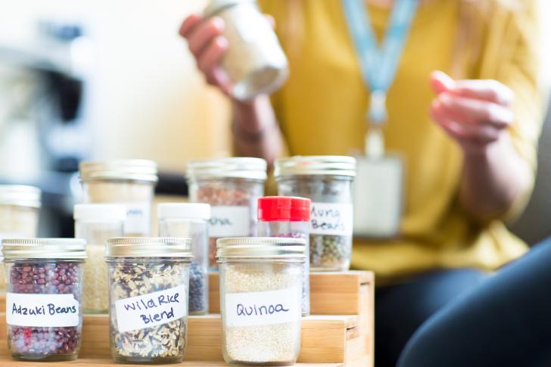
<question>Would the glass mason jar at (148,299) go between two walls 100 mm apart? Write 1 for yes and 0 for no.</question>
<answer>1</answer>
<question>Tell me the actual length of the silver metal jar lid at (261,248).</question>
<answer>Estimated 71 mm.</answer>
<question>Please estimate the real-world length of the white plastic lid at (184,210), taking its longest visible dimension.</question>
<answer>I make the white plastic lid at (184,210) about 47 mm.</answer>
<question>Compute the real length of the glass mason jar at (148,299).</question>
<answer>103 mm or so.</answer>
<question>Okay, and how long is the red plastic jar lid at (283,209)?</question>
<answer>Probably 43 mm.</answer>
